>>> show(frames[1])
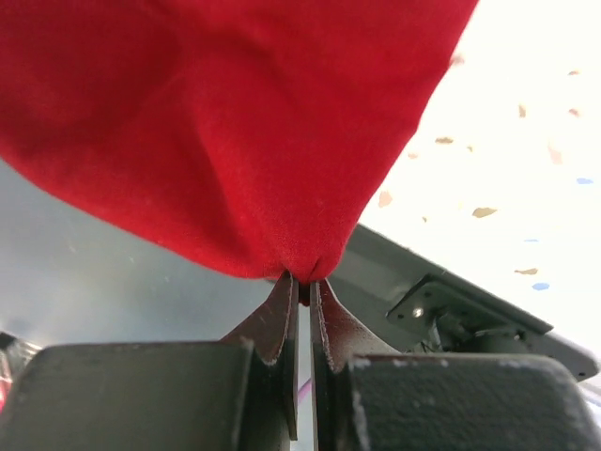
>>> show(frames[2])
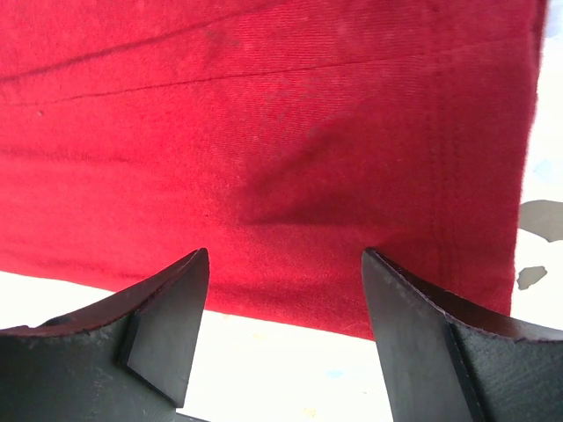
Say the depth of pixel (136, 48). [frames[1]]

Close to 20.0 cm.

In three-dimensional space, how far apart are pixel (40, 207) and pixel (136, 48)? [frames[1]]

Roughly 26.3 cm in a straight line.

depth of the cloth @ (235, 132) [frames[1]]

Roughly 19.8 cm.

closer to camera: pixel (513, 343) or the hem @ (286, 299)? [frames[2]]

The nearer one is pixel (513, 343).

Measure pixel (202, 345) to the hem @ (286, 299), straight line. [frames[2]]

11.0 cm

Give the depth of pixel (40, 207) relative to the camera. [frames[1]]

It's 37.5 cm away.

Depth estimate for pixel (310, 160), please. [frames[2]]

Looks like 13.4 cm.

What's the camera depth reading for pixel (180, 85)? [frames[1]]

About 20.3 cm.

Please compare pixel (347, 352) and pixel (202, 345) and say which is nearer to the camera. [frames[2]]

pixel (347, 352)

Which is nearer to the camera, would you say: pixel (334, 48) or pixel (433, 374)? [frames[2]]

It looks like pixel (433, 374) is nearer.

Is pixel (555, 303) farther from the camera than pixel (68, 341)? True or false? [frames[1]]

False.

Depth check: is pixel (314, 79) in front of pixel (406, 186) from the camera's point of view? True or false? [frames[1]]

True.

